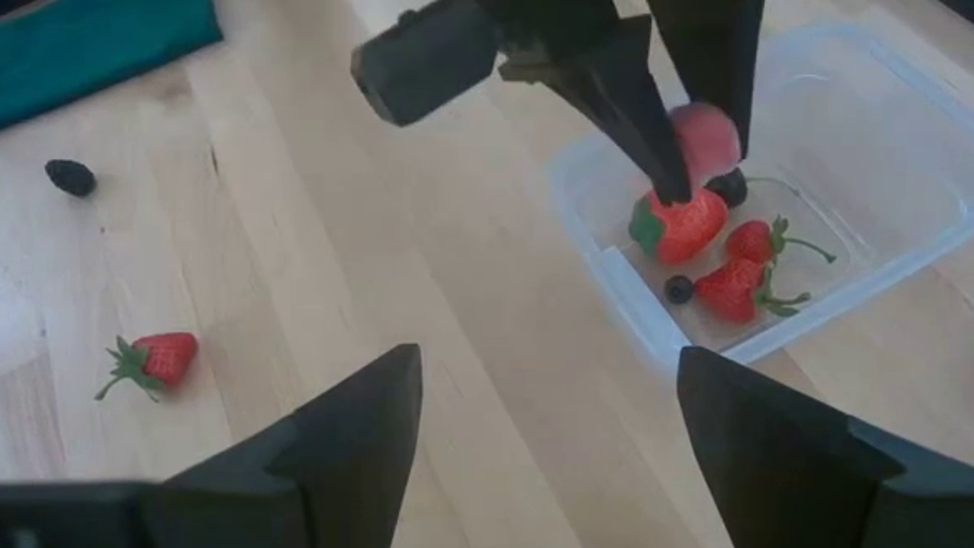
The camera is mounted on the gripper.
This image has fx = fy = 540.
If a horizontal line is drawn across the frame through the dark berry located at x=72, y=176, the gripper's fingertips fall below it.
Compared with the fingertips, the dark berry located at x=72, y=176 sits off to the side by 0.325 meters left.
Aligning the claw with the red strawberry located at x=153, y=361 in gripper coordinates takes 0.215 meters left and 0.093 meters down.
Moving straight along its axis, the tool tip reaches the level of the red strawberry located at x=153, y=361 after 0.174 meters.
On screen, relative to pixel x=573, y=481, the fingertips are higher.
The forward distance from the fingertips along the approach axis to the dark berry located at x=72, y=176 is 0.287 meters.
